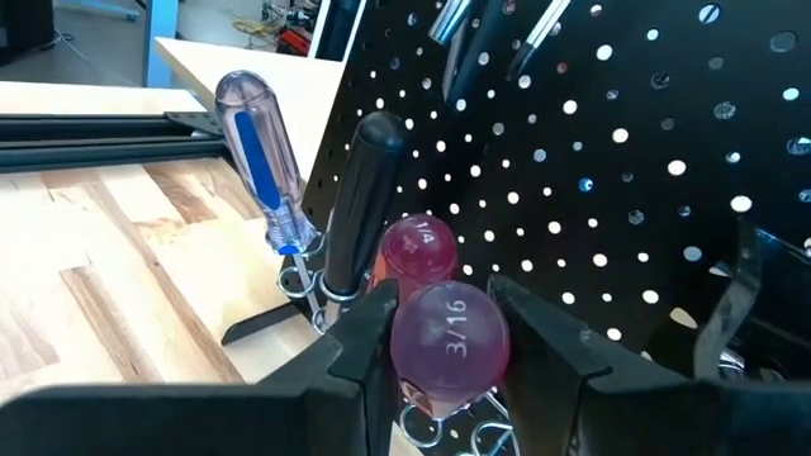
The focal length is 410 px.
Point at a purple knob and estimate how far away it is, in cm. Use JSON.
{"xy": [449, 329], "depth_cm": 7.9}
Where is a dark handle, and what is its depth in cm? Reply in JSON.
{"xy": [370, 172], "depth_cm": 19.0}
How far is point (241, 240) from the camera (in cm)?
41.9
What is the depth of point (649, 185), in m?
0.171
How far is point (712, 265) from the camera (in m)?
0.163
